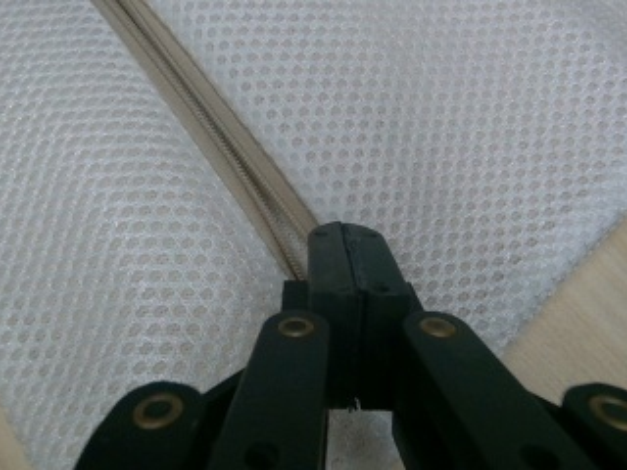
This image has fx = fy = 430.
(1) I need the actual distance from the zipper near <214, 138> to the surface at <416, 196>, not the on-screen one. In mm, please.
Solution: 57 millimetres
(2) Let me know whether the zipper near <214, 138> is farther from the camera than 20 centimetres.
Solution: No
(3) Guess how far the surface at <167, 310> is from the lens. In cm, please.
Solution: 8.9 centimetres
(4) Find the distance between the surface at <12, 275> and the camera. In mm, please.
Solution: 111 millimetres
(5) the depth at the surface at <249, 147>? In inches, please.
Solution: 4.3 inches
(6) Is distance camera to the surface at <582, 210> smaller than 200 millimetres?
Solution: Yes
